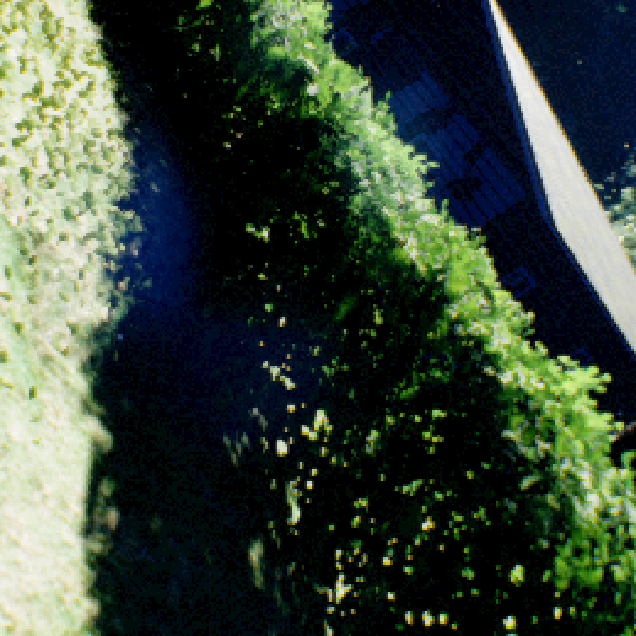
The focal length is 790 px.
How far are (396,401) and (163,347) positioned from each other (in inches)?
102

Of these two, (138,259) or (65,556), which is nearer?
(65,556)

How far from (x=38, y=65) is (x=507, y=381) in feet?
17.6

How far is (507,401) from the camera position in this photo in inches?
269

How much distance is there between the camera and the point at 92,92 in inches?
325

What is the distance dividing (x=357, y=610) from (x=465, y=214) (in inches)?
436

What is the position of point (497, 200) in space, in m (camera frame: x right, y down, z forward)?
(3.71, -2.55, 16.35)

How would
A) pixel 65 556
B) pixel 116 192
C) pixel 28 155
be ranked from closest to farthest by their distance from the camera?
pixel 65 556, pixel 28 155, pixel 116 192

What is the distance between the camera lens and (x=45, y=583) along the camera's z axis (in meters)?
5.19

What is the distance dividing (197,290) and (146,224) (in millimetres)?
1247

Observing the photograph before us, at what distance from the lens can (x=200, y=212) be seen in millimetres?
9794

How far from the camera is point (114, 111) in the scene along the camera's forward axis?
8.76 meters

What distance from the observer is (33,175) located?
649 cm

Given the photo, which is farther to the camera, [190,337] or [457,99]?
[457,99]

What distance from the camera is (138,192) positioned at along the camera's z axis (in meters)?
8.09

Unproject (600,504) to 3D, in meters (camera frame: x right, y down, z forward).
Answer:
(2.02, 1.27, 6.09)

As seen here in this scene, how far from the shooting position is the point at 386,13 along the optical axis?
66.4 feet

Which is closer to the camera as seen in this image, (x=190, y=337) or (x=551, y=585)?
(x=551, y=585)

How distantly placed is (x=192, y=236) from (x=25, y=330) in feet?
10.4

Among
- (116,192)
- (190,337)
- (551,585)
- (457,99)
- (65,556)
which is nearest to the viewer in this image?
(65,556)

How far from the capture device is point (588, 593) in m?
5.95

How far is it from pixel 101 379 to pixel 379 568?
2736 millimetres

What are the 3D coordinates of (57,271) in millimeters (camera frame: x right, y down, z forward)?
(-2155, -420, 6413)
